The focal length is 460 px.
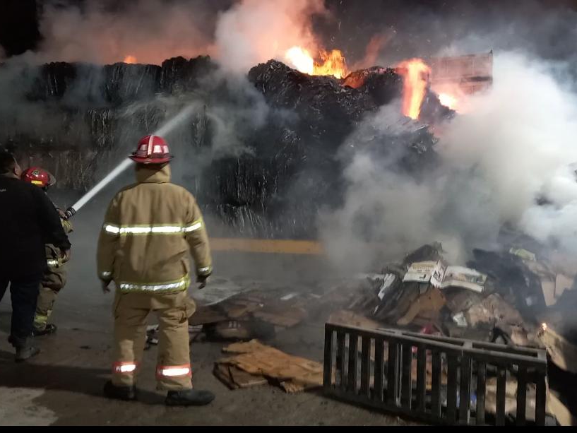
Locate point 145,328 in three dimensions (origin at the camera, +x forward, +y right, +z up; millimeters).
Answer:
(3300, -1013, -789)

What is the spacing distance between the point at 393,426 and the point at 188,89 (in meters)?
8.96

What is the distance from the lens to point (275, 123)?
9.30 metres

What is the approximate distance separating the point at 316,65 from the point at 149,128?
19.0 ft

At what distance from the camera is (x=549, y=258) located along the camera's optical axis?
214 inches

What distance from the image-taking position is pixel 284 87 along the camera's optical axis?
9367 mm

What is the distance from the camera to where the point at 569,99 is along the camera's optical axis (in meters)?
10.1

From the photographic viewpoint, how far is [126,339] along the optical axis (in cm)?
322

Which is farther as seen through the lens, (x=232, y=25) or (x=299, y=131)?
(x=232, y=25)

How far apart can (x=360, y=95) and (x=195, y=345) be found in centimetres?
649

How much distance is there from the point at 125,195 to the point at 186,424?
1.56 metres

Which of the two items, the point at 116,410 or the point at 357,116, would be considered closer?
the point at 116,410

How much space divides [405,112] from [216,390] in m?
8.25

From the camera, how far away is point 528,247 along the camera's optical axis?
19.2ft

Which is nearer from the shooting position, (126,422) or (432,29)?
(126,422)

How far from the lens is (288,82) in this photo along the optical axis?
369 inches

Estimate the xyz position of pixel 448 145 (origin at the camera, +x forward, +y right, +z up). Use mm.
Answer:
(8589, 3023, 1332)

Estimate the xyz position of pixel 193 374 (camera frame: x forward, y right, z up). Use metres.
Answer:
(3.86, -0.78, -1.31)

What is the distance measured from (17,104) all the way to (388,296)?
991 centimetres

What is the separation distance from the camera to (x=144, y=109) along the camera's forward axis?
10230mm

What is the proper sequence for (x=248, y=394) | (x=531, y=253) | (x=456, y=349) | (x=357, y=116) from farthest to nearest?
(x=357, y=116) → (x=531, y=253) → (x=248, y=394) → (x=456, y=349)

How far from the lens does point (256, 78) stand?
31.5 feet

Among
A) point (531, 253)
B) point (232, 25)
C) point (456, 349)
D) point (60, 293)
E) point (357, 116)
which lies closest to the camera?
point (456, 349)
